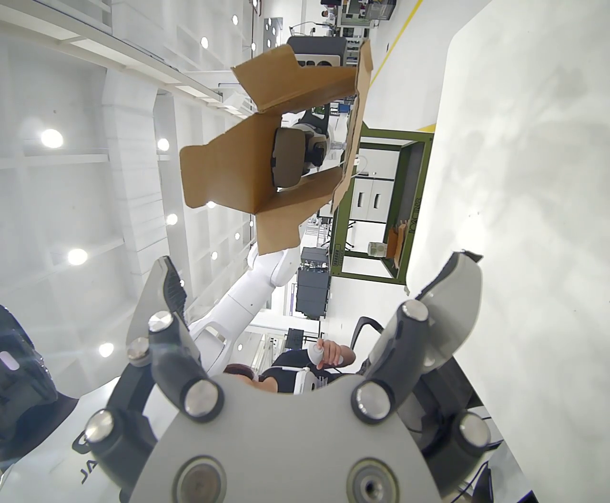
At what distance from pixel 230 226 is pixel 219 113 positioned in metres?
2.684

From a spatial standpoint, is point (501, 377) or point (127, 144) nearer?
point (501, 377)

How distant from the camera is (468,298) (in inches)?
2.95

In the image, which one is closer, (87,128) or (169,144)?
(87,128)

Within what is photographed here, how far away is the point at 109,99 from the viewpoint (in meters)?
3.229

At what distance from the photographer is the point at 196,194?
0.146 metres

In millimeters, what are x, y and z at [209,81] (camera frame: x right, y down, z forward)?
(-1739, -3023, 4284)

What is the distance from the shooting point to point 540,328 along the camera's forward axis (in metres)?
0.234

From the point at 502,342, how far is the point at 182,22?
19.120 ft

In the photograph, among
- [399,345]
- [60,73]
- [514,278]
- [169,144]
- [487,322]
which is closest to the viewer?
[399,345]

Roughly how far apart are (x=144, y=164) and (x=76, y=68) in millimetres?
1547

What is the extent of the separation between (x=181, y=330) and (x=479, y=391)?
0.442m

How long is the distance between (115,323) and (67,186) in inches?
88.63

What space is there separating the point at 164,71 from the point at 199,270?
12.423ft

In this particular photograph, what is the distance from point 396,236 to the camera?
1.043m

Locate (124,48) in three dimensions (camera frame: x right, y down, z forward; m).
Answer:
(-2.421, -2.621, 2.905)

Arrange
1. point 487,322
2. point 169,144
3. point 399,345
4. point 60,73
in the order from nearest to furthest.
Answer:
point 399,345 < point 487,322 < point 60,73 < point 169,144

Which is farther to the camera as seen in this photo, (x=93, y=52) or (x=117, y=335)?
(x=117, y=335)

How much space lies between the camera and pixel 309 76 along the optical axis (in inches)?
5.40

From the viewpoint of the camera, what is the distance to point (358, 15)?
2711mm

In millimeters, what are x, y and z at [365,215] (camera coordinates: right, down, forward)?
(454, -163, 1578)

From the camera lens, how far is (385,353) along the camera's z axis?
0.222 ft

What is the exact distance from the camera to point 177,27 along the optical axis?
148.00 inches
